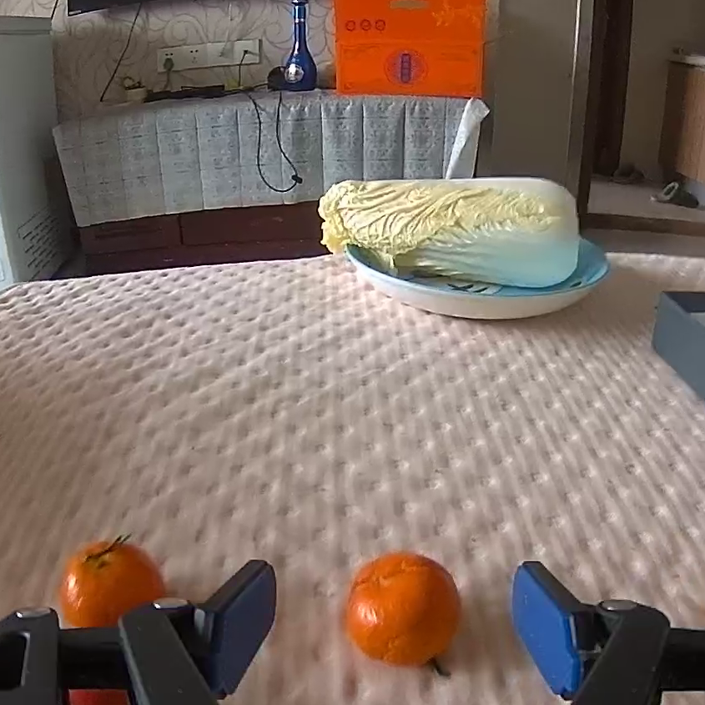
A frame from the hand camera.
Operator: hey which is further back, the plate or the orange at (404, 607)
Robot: The plate
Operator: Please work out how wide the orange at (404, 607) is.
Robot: 3.8 centimetres
